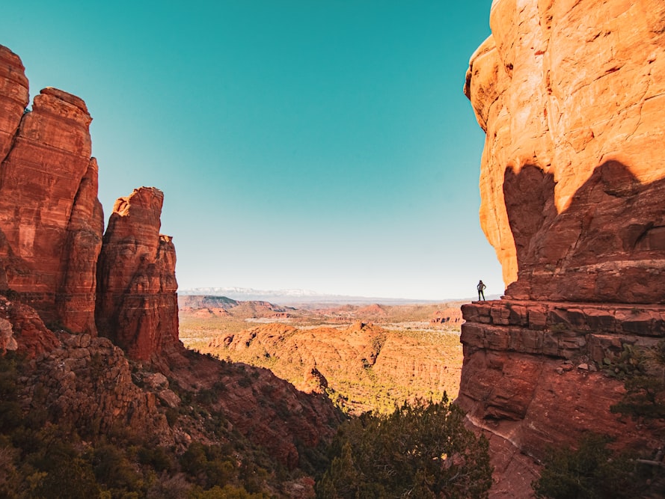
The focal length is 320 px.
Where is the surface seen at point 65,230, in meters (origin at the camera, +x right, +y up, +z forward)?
(-21.27, 1.47, 24.78)

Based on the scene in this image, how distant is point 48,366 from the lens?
51.0 feet

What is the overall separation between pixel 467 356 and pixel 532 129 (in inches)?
622

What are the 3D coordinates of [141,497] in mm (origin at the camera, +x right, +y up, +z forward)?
(-6842, -8894, 11209)

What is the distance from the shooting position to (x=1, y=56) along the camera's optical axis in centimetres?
2075

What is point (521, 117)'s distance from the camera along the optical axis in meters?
23.0

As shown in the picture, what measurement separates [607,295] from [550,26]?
59.0 feet

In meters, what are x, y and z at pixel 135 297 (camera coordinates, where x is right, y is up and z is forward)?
(-20.06, -4.87, 31.74)

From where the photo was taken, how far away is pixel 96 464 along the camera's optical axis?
12.2 meters

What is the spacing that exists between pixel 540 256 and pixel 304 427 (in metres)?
30.3

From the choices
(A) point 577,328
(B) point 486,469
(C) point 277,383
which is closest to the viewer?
(B) point 486,469

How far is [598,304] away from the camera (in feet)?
50.2

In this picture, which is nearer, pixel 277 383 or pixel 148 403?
pixel 148 403

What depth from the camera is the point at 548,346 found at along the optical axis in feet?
50.5

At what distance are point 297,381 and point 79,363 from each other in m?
54.9

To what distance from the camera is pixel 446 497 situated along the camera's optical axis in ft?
39.5

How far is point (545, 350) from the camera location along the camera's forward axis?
50.6 feet

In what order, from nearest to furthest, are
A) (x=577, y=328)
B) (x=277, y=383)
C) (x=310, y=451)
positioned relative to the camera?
(x=577, y=328), (x=310, y=451), (x=277, y=383)

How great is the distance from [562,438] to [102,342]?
25165 mm

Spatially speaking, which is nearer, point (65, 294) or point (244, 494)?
point (244, 494)

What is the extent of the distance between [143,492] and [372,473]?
883 centimetres

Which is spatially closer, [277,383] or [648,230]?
[648,230]

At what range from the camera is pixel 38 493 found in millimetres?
8371
